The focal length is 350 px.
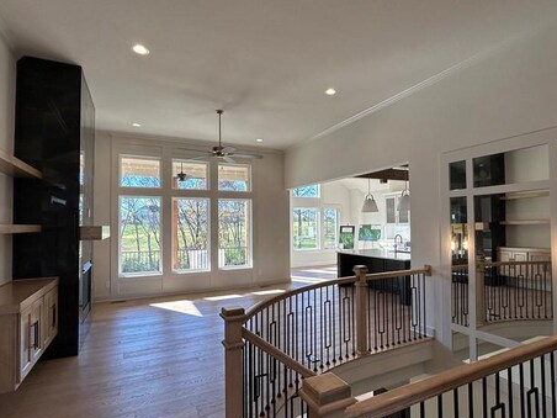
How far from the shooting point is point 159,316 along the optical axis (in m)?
6.12

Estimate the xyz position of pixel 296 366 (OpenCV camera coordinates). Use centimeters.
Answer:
(10, 79, 173)

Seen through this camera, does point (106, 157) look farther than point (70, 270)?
Yes

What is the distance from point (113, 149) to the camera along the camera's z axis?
760 cm

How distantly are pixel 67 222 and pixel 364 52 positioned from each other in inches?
156

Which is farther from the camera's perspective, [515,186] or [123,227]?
[123,227]

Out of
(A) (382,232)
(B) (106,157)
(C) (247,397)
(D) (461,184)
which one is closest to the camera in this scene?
(C) (247,397)

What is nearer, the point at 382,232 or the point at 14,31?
the point at 14,31

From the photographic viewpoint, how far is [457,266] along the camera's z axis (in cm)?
413

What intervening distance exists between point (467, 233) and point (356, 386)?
2.33 metres

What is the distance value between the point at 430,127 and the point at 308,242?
7961 millimetres

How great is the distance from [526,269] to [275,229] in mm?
6155

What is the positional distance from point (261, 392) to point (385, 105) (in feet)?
14.6

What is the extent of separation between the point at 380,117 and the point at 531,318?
351 centimetres

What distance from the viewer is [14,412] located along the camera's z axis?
125 inches

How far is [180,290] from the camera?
8.01m

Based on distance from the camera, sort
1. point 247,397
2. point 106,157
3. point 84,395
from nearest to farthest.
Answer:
point 247,397 < point 84,395 < point 106,157

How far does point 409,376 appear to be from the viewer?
4422mm

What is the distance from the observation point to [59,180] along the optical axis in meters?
4.36

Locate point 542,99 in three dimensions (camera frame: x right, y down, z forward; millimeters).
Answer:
(2620, -1085, 3243)

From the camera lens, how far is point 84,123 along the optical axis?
4884 mm

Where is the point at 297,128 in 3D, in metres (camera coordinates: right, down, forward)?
(0.42, -1.59, 7.02)

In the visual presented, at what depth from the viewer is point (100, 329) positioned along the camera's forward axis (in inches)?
213
